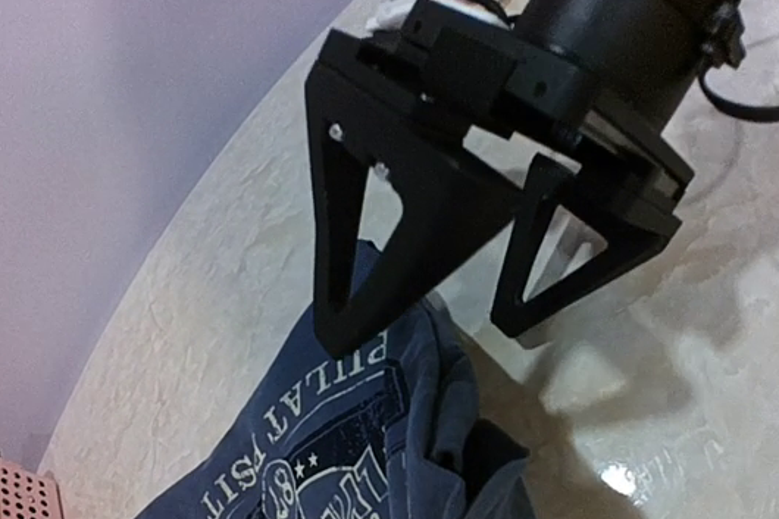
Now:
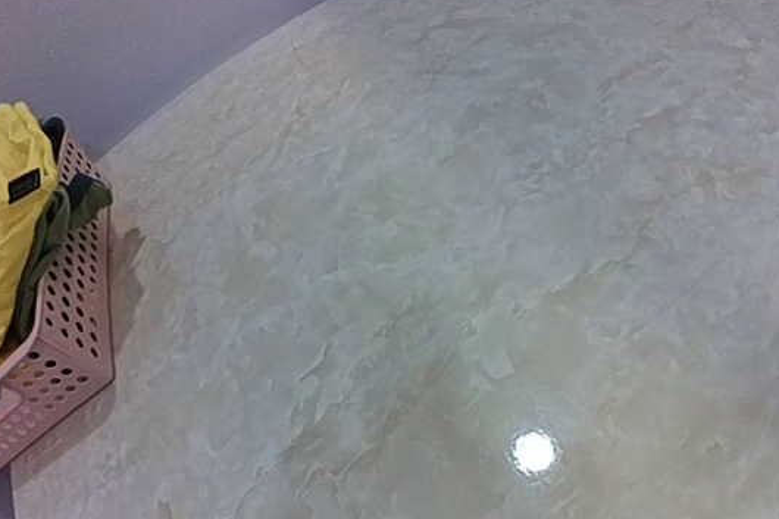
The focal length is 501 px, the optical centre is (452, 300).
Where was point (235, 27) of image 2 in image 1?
[103, 283]
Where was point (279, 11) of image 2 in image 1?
[135, 249]
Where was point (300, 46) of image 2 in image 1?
[154, 298]
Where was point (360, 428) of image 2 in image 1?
out of view
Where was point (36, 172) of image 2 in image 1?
out of view
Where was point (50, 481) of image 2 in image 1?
out of view
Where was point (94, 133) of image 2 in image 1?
[32, 424]
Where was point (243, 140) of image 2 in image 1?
[130, 438]
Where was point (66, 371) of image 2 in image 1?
out of view
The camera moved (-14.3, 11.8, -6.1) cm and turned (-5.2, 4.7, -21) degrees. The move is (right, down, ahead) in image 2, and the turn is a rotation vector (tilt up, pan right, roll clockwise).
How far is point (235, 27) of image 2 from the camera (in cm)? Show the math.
Same point in image 1: (103, 283)
Lens distortion: too large to triangulate
Depth ≈ 50.7 cm
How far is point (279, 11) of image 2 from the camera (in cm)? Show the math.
Same point in image 1: (135, 249)
Lens distortion: too large to triangulate
Depth ≈ 52.2 cm
